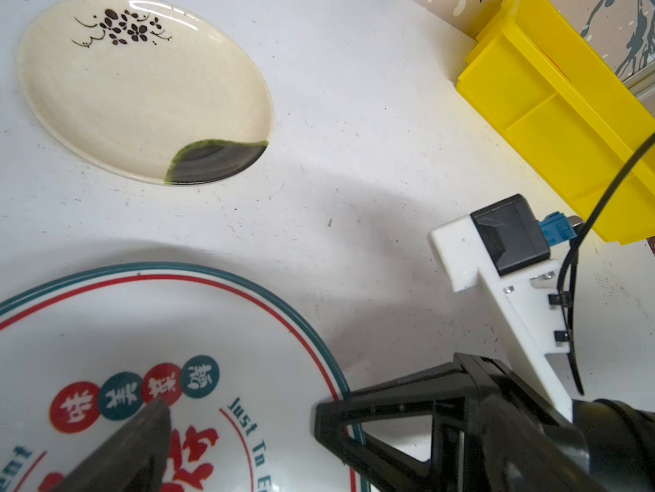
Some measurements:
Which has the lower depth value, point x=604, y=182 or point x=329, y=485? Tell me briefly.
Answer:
The nearer one is point x=329, y=485.
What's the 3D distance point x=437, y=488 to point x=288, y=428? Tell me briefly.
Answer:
7.3 centimeters
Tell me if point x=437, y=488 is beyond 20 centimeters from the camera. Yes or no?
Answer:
no
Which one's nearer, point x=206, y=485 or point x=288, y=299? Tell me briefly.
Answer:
Point x=206, y=485 is closest.
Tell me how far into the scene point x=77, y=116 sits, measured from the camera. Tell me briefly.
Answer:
The depth is 19.0 centimeters.
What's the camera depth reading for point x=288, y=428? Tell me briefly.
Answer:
16.8 centimeters or so.
